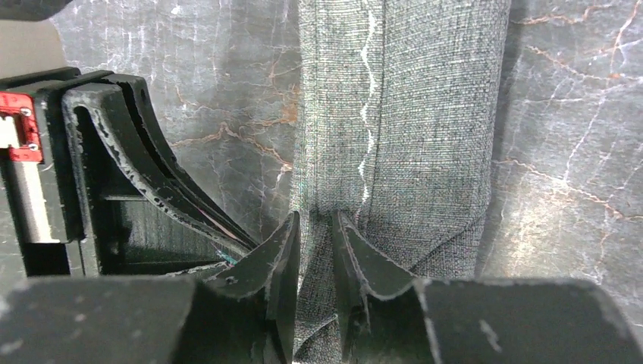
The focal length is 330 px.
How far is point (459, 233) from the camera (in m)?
0.130
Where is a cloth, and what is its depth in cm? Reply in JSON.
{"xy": [403, 57], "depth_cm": 12.9}
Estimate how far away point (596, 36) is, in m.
0.112
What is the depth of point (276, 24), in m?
0.168
